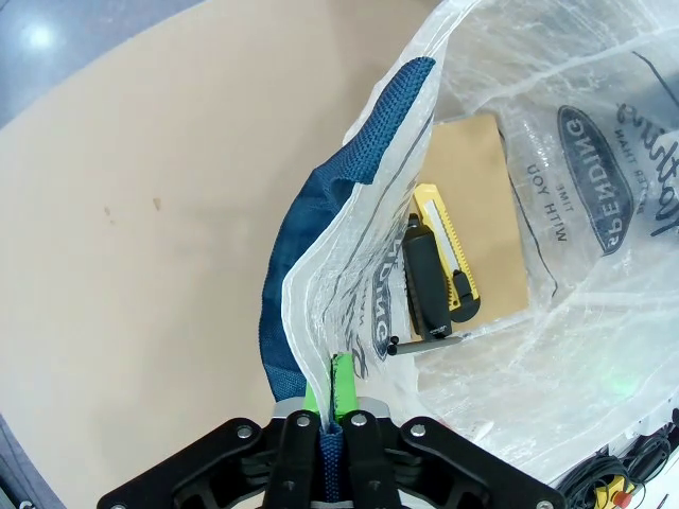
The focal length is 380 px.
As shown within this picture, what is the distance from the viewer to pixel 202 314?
365 millimetres

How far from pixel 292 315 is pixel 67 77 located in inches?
15.55

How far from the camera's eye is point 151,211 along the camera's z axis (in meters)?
0.346

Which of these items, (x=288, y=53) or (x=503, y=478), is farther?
(x=288, y=53)

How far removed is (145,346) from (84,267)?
0.341 ft

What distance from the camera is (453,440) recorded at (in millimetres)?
88

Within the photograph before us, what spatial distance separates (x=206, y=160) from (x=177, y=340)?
18.1 cm

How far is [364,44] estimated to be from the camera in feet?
1.175

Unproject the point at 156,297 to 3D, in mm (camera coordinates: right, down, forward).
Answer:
(-173, 34, 355)

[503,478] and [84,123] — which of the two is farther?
[84,123]

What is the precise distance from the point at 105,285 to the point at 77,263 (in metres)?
0.039

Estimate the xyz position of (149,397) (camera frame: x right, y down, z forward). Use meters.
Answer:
(-0.194, 0.144, 0.364)

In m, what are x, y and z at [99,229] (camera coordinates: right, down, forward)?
(-0.233, -0.033, 0.338)

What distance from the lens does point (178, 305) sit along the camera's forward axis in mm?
360

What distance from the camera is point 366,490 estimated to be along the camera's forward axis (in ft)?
0.235

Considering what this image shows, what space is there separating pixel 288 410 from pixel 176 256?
0.287 metres

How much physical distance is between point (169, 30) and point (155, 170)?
0.153 metres

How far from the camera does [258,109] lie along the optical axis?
351 mm

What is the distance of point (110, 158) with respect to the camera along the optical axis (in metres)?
0.333

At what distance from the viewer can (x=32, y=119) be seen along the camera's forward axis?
0.309m
